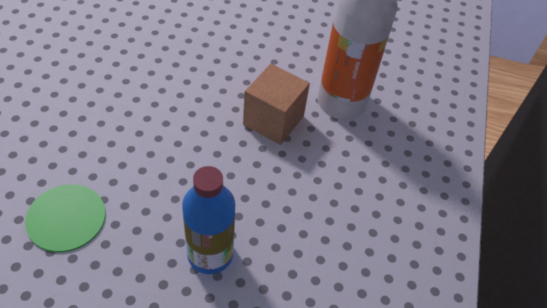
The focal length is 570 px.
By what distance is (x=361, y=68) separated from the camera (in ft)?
2.480

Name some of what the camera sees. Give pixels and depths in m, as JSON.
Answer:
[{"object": "box", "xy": [275, 103], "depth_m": 0.754}, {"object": "bottle", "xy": [209, 221], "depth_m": 0.585}, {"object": "coaster", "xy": [65, 218], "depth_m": 0.706}]

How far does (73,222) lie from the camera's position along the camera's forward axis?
703mm

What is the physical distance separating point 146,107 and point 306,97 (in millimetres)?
233

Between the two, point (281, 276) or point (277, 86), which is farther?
point (277, 86)

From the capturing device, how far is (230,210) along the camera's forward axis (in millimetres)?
596

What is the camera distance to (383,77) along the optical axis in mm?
899

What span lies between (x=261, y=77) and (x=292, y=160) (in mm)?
123

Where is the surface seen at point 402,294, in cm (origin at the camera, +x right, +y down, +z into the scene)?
(15.6, 16.9, 68.4)

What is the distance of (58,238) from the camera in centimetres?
68.9

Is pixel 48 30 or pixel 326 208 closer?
pixel 326 208

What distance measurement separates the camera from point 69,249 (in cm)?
68.2

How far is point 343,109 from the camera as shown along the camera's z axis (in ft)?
2.701

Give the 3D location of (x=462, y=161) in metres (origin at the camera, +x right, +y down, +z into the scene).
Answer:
(0.270, 0.011, 0.811)

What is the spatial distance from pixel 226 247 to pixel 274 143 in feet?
0.685

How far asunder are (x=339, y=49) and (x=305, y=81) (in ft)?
0.220

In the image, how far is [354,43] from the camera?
0.723 meters

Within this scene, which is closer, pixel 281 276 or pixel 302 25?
pixel 281 276
